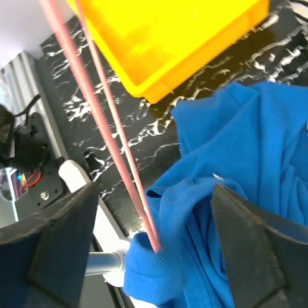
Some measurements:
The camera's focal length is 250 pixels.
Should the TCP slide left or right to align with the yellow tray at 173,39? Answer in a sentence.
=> I'm going with right.
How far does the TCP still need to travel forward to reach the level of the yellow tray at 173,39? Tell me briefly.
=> Around 34.9 cm forward.
